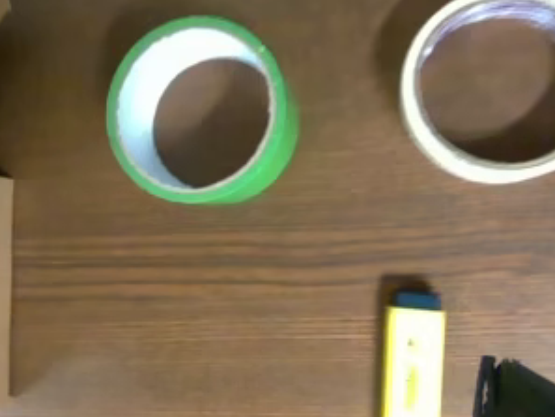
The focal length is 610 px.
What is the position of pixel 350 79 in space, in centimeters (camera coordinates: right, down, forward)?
(3.8, -6.8, 32.5)

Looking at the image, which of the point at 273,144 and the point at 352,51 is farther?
the point at 352,51

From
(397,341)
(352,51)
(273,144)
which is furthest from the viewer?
(352,51)

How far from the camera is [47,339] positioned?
346 millimetres

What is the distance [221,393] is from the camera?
33.1 cm

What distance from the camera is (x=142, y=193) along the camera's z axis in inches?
13.39

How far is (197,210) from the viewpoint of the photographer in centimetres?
33.5

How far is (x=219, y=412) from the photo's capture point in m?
0.330

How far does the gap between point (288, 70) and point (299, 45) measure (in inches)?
0.57

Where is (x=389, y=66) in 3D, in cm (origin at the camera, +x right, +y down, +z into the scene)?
(5.7, -7.4, 32.2)

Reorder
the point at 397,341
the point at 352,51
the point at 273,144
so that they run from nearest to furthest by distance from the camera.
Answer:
the point at 273,144
the point at 397,341
the point at 352,51

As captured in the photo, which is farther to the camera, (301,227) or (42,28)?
(42,28)

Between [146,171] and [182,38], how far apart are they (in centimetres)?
6.9

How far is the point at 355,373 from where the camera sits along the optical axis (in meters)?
0.321

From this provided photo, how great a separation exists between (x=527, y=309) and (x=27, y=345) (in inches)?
10.67

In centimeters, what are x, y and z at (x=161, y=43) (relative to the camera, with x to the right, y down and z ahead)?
(-5.8, -8.2, 29.3)

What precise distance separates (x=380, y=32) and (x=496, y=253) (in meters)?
0.125

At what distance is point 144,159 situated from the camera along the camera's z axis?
30.6 cm

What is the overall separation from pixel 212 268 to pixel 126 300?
5.4 centimetres

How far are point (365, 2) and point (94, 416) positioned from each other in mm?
273

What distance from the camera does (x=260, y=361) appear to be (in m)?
0.328

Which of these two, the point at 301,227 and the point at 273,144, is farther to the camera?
the point at 301,227

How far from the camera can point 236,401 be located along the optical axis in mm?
329
